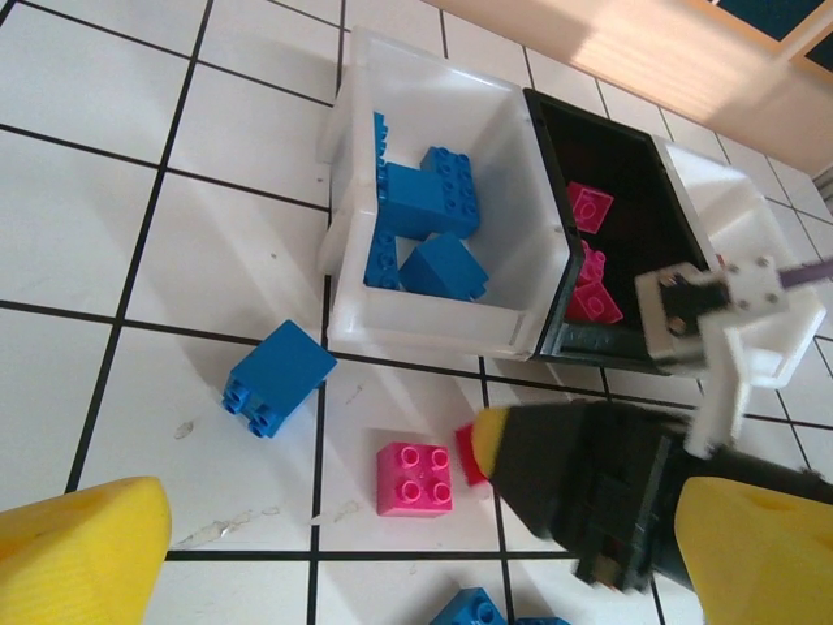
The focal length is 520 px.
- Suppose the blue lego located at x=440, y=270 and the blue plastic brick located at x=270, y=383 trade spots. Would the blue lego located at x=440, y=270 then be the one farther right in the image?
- No.
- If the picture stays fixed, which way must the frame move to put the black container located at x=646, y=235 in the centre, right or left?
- Right.
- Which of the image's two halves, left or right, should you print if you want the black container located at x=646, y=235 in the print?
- Right.
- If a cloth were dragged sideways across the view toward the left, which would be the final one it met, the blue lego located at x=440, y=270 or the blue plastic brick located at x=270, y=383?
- The blue plastic brick.
